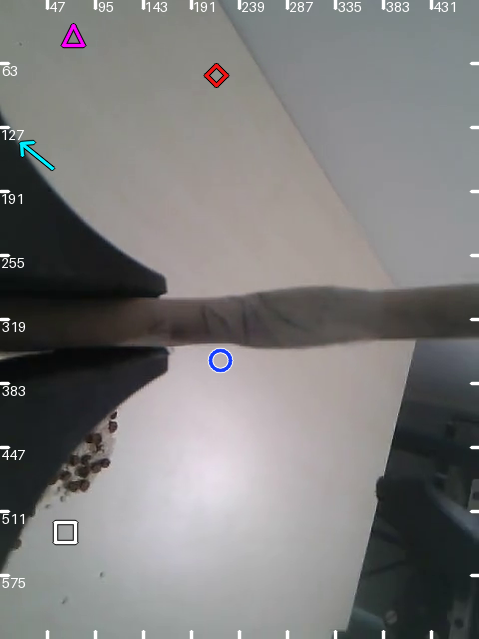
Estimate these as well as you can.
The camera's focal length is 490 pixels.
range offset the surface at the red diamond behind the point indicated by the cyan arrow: 134 millimeters
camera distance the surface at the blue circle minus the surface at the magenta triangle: 158 millimeters
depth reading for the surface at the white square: 362 millimeters
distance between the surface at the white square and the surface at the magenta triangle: 344 millimeters
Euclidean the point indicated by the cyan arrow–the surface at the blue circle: 256 millimeters
